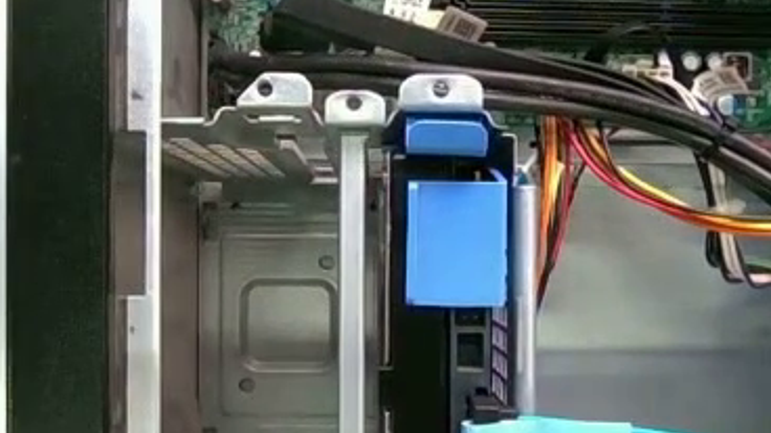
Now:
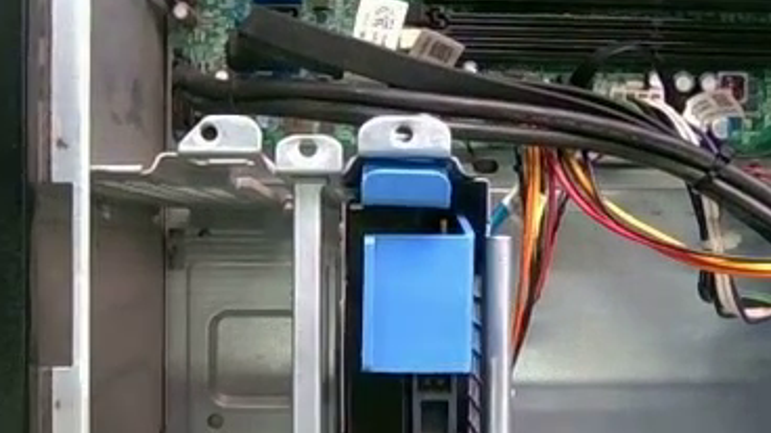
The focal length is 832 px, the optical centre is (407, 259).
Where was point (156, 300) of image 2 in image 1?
[191, 268]
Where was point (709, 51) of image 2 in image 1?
[714, 32]
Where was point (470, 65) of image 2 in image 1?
[490, 43]
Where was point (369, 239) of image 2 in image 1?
[413, 184]
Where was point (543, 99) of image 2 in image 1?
[560, 72]
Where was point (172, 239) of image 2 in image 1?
[206, 212]
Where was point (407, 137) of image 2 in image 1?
[444, 92]
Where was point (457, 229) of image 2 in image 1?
[490, 177]
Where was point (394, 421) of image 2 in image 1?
[433, 354]
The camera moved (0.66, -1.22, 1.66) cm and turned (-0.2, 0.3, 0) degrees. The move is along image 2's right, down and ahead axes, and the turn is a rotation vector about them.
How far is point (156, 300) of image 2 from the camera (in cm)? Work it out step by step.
In image 1: (191, 268)
Lens distortion: small
With the camera's turn undone = (191, 268) rotated by (0.2, -0.3, 0) degrees = (186, 265)
Parallax in y = 265 − 300 = -35 px
Pixels from centre = 265 − 259 = 6 px
Depth = (focal length × move down − pixels from centre × move ahead) / parallax = (832 × (-1.22) − 6 × 1.66) / (-35) = (-1015.04 − 9.96) / (-35) = -1025 / (-35) = 29.3 cm
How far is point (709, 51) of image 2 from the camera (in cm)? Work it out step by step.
In image 1: (714, 32)
Lens distortion: small
With the camera's turn undone = (714, 32) rotated by (0.2, -0.3, 0) degrees = (709, 29)
Parallax in y = 29 − 51 = -22 px
Pixels from centre = 29 − 259 = -230 px
Depth = (focal length × move down − pixels from centre × move ahead) / parallax = (832 × (-1.22) − (-230) × 1.66) / (-22) = (-1015.04 − (-381.8)) / (-22) = -633.24 / (-22) = 28.8 cm
